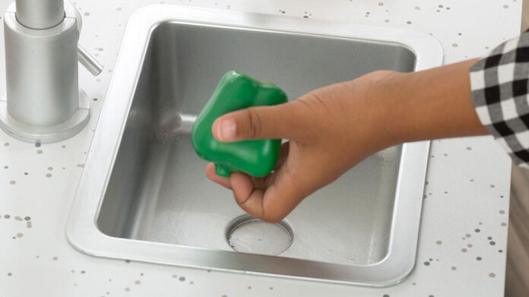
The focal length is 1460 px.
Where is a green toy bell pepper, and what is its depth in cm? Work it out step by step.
Position in the image: (237, 150)
Edge pixels: (234, 171), (241, 74)
Size in pixels = √((241 - 234)² + (171 - 74)²) = 97 px
True size ≈ 5.7 cm
Depth = focal length · true size / size in pixels = 1460 · 5.7 / 97 = 85.8 cm
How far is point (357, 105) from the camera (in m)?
0.799
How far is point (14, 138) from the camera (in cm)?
90.9
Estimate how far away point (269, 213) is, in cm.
83.8
